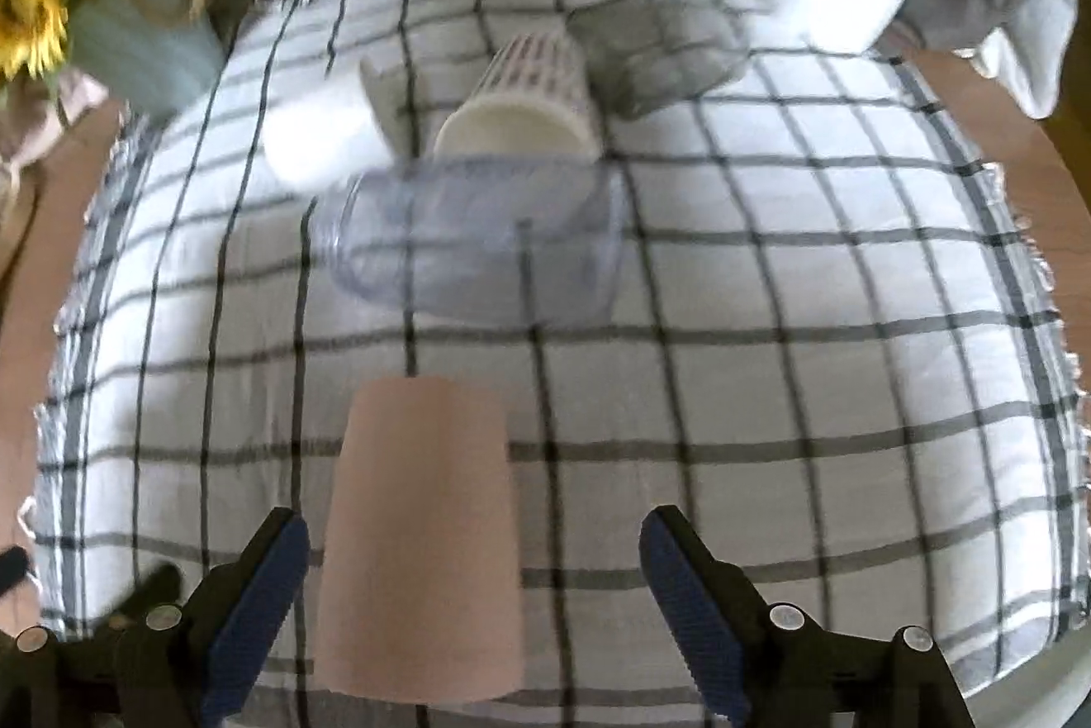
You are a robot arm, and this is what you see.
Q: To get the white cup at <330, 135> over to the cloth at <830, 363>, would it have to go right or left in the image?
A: right
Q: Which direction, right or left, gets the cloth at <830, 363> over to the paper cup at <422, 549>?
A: left
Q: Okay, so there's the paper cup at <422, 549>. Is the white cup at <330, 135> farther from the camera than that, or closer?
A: farther
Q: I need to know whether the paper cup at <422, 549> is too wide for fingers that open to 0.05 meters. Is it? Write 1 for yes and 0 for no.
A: 1
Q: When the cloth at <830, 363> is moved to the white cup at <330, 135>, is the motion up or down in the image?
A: up
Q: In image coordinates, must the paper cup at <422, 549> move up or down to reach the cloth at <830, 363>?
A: up
